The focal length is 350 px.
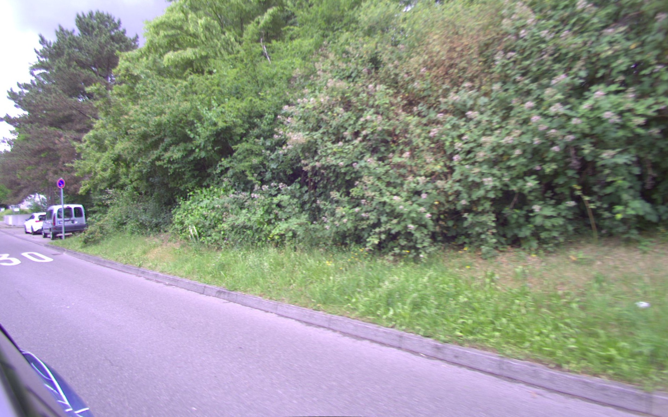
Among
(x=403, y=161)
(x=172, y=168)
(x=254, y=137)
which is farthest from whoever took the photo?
(x=172, y=168)

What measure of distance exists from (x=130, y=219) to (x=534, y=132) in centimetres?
1360

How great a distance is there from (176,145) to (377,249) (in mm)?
7489

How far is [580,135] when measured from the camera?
4.69 metres

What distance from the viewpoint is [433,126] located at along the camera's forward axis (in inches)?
226

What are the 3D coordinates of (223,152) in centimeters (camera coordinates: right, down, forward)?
(-279, -142, 919)

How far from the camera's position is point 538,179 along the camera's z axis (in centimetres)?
473

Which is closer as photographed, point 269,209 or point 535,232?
point 535,232

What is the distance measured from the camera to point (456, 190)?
540 cm

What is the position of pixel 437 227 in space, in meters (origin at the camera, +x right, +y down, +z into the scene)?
(1.81, 0.32, 5.78)

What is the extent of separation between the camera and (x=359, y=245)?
6.30m

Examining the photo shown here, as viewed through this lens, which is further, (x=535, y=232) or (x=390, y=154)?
(x=390, y=154)

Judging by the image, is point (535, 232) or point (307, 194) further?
point (307, 194)

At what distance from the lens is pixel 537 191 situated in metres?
4.83

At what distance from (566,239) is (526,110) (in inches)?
72.5

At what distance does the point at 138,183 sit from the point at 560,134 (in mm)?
13631

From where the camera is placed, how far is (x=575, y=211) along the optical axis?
4.65 metres

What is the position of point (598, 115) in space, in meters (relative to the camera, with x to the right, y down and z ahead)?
(3.36, -1.11, 4.32)

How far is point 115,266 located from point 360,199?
7119 mm

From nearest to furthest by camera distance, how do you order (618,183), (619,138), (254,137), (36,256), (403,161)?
(619,138) → (618,183) → (403,161) → (254,137) → (36,256)

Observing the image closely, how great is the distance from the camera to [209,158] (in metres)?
9.75

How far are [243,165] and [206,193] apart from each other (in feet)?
6.18

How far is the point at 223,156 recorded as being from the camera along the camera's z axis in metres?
9.12
